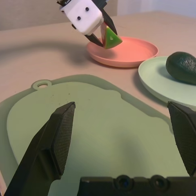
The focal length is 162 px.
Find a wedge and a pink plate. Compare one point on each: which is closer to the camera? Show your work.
Wedge: pixel (112, 38), depth ≈ 35.2 cm
Pink plate: pixel (131, 52), depth ≈ 45.3 cm
Comparison: 35.2 < 45.3
Closer to the camera: wedge
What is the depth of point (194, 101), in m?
0.295
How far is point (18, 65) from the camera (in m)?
0.387
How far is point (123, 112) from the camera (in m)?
0.272
